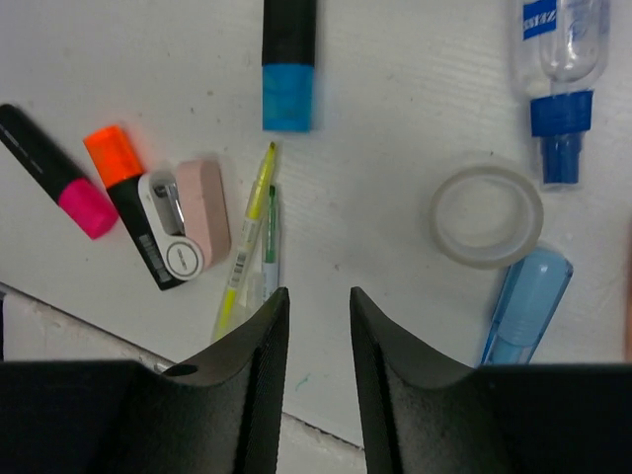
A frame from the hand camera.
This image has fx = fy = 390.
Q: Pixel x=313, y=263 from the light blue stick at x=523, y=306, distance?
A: about 113 mm
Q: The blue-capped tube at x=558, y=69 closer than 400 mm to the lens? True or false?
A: true
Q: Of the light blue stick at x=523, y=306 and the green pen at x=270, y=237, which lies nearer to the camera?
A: the light blue stick
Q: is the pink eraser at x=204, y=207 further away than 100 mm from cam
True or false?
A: true
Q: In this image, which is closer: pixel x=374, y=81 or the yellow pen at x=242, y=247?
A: pixel x=374, y=81
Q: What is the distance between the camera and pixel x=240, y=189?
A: about 230 mm
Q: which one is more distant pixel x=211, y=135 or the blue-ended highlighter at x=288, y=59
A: pixel x=211, y=135
